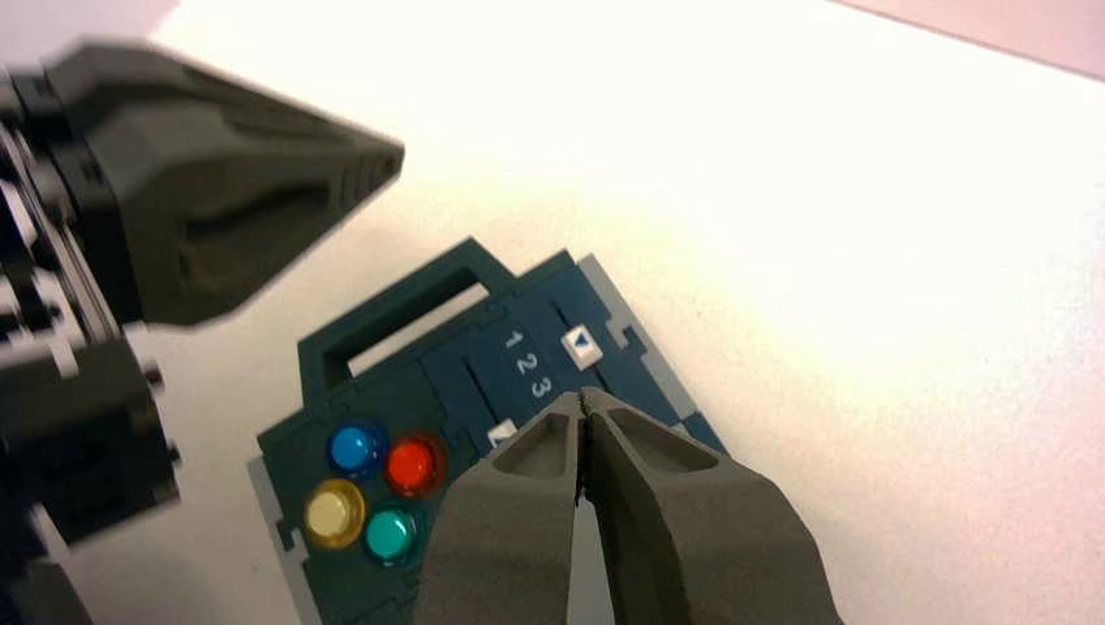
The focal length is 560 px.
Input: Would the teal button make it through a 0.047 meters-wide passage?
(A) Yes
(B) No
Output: A
